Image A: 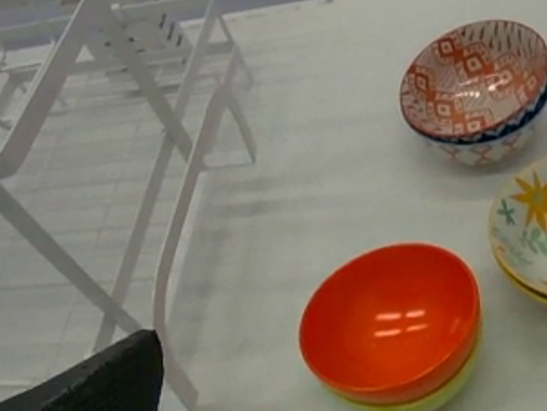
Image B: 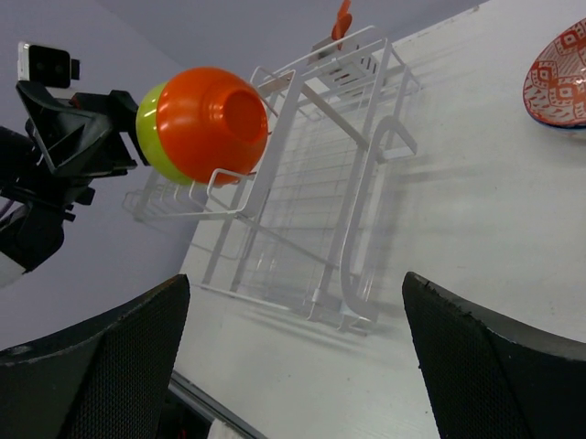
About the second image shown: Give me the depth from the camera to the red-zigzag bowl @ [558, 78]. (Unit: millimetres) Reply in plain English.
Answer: Around 370 mm.
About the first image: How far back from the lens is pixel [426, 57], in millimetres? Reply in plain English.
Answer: 576 mm from the camera.
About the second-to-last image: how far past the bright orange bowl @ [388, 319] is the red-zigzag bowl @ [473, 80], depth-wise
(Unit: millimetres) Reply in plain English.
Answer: Estimated 127 mm.
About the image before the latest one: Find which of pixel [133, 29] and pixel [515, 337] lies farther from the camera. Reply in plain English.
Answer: It would be pixel [133, 29].
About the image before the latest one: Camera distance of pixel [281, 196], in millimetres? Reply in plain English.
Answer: Somewhere near 621 mm.
